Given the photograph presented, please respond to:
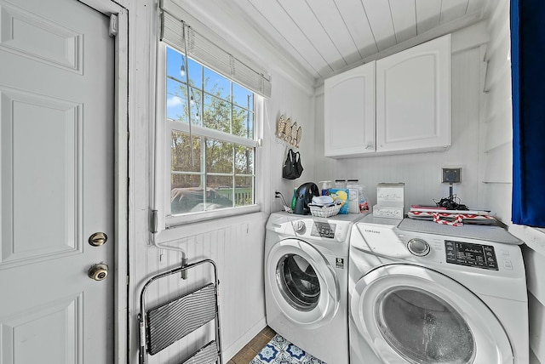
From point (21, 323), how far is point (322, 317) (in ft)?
4.83

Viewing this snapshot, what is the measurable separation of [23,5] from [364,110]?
200 centimetres

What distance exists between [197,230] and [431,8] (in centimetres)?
224

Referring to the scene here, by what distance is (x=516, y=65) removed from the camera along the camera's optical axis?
73cm

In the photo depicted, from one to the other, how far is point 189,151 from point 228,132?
386 millimetres

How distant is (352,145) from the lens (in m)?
1.84

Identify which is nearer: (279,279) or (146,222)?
(146,222)

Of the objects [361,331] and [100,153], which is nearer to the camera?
[100,153]

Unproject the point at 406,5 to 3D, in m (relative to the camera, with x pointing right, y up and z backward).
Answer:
(0.94, 1.24, -1.42)

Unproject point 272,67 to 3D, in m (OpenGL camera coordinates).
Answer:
(0.00, 1.05, -1.87)

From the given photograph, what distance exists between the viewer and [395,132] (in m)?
1.62

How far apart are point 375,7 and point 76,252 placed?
2263mm

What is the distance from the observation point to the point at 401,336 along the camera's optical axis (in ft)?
3.80

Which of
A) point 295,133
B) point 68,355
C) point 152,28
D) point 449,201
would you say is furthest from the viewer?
point 295,133

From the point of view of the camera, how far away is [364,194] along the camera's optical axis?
198 centimetres

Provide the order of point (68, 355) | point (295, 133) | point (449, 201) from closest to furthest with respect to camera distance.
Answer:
1. point (68, 355)
2. point (449, 201)
3. point (295, 133)

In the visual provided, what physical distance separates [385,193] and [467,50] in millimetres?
1305

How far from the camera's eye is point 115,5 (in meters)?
0.94

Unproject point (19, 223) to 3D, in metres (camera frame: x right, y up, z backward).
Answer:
(-0.95, -0.15, -0.76)

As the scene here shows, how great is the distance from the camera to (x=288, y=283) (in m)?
1.68

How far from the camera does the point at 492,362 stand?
882mm

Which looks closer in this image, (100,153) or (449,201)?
(100,153)

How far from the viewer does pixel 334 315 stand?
4.40 feet
